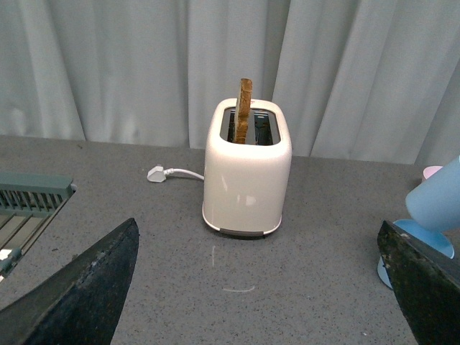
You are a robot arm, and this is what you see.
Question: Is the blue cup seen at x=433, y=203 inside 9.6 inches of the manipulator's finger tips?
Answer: no

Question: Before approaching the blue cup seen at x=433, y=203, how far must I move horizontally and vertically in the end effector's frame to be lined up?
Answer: right: 9.6 inches, down: 5.4 inches

